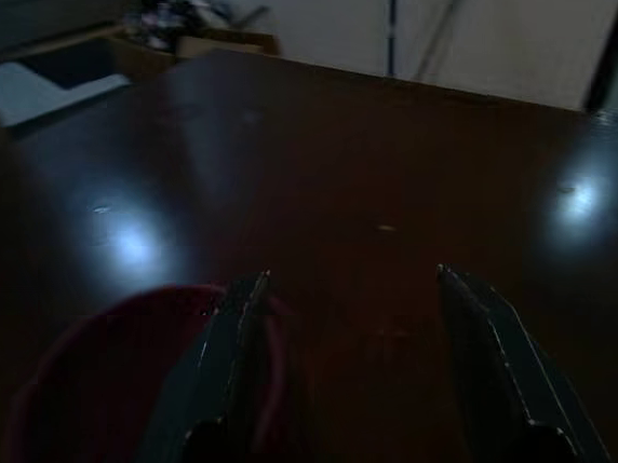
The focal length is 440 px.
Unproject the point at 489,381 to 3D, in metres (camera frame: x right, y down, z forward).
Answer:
(0.032, 0.026, 0.076)

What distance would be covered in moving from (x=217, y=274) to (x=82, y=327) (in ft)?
0.431

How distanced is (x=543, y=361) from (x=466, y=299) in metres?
0.021

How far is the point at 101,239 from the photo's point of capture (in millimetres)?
338

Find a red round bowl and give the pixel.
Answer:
(88, 390)

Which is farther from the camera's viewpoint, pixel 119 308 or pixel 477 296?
pixel 119 308

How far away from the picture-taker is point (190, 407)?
0.068m

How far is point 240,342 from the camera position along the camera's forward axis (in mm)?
80

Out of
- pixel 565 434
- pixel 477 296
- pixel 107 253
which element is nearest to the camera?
pixel 565 434

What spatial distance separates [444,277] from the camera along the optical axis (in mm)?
105

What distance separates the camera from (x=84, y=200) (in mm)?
382

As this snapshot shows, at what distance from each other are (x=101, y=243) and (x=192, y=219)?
70 millimetres

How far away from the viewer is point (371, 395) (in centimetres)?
21.3

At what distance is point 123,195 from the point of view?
38.3 cm

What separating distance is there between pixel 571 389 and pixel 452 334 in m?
0.032

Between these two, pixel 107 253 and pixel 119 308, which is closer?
pixel 119 308

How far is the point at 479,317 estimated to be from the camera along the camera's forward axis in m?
0.083

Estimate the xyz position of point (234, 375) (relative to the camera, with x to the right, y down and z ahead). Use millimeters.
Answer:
(-12, 24, 74)
